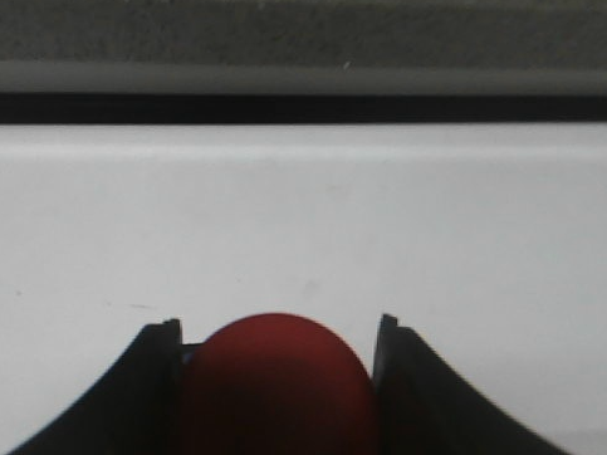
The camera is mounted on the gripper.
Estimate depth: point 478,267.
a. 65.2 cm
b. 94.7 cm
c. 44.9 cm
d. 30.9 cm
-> d.
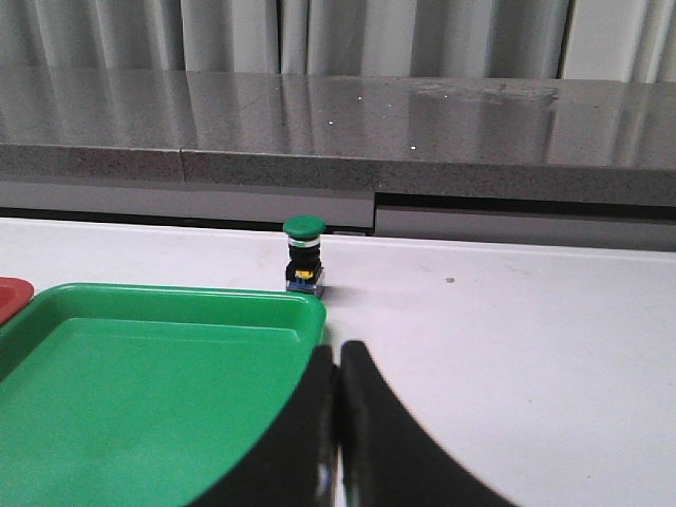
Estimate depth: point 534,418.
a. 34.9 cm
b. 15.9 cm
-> a.
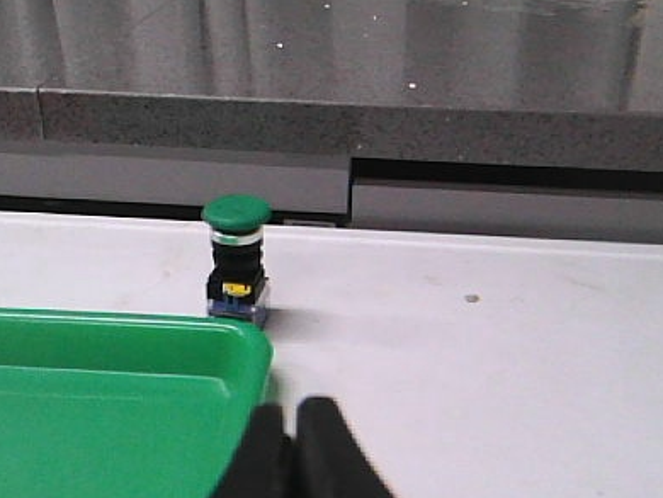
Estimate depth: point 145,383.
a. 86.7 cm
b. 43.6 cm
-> b.
